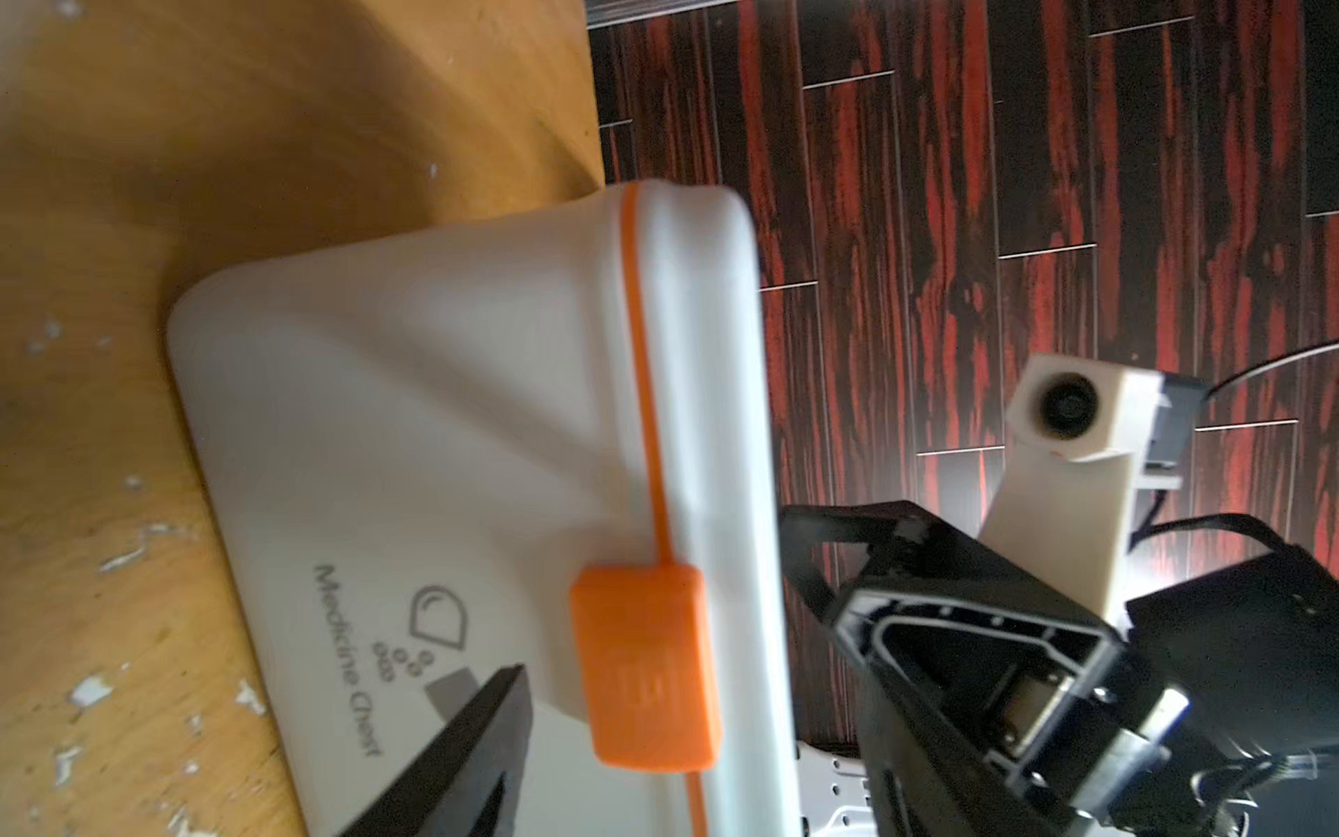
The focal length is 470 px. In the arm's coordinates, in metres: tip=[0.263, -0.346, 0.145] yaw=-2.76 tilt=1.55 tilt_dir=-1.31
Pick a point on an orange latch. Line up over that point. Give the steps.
Orange latch: at (645, 688)
Spot straight below the gripper: (118, 743)
Offset right in the picture ≈ 0.012 m
Offset up in the picture ≈ 0.007 m
Picture right, in the arm's axes = (cos(yaw), sin(yaw)) = (cos(-2.76), sin(-2.76)) = (-0.928, -0.372)
Picture up, in the arm's axes = (-sin(yaw), cos(yaw)) = (0.372, -0.928)
Move = offset right × picture right + offset up × picture up = 0.012 × (-0.928, -0.372) + 0.007 × (0.372, -0.928) = (-0.009, -0.011) m
Target = tip + move = (0.263, -0.346) + (-0.009, -0.011) = (0.254, -0.357) m
Distance to move = √((-0.009)² + (-0.011)²) = 0.014 m
Lined up before moving (within 0.02 m)? 0.014 < 0.02, so yes
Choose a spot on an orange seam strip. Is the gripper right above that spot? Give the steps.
Orange seam strip: at (637, 347)
Spot straight below the gripper: (118, 743)
Offset right in the picture ≈ -0.053 m, after correcting for the viewing angle (in raw pixels, the point is right of the landing spot)
Offset up in the picture ≈ 0.039 m
Picture right, in the arm's axes = (cos(yaw), sin(yaw)) = (cos(-2.76), sin(-2.76)) = (-0.928, -0.372)
Picture up, in the arm's axes = (-sin(yaw), cos(yaw)) = (0.372, -0.928)
Move = offset right × picture right + offset up × picture up = -0.053 × (-0.928, -0.372) + 0.039 × (0.372, -0.928) = (0.064, -0.016) m
Target = tip + move = (0.263, -0.346) + (0.064, -0.016) = (0.327, -0.362) m
Distance to move = √(0.064² + (-0.016)²) = 0.066 m
Lined up (within 0.02 m)? 0.066 ≥ 0.02, so no
